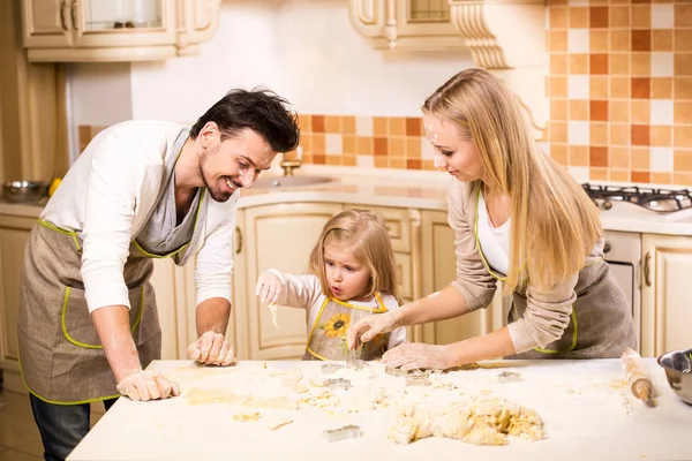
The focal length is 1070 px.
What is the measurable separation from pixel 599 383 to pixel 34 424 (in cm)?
287

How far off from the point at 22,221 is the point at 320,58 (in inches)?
62.8

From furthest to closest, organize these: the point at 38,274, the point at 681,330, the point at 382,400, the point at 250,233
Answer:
the point at 250,233, the point at 681,330, the point at 38,274, the point at 382,400

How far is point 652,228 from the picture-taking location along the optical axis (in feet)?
11.7

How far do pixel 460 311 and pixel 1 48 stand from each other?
2.86 m

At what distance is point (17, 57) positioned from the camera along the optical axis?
4.57 m

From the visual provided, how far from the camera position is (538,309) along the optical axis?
2316 mm

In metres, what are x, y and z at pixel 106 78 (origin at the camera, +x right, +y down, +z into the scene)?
(-1.04, -0.66, 4.64)

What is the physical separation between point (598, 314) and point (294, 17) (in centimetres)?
291

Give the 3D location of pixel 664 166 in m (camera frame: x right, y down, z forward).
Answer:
(1.22, -0.25, 4.11)

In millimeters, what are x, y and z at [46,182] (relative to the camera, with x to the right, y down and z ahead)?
(-1267, -203, 4531)

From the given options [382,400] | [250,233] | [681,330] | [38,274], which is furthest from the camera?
[250,233]

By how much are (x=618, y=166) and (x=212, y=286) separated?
7.04 ft

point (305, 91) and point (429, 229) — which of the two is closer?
point (429, 229)

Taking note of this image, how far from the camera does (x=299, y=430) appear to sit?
1962mm

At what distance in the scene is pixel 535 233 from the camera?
2227mm

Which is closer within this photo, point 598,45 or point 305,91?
point 598,45

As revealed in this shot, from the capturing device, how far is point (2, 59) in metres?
4.60

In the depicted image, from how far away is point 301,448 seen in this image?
73.8 inches

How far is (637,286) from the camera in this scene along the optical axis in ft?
12.0

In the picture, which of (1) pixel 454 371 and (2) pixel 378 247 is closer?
(1) pixel 454 371

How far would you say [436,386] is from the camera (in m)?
2.19

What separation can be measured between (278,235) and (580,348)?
2063 mm
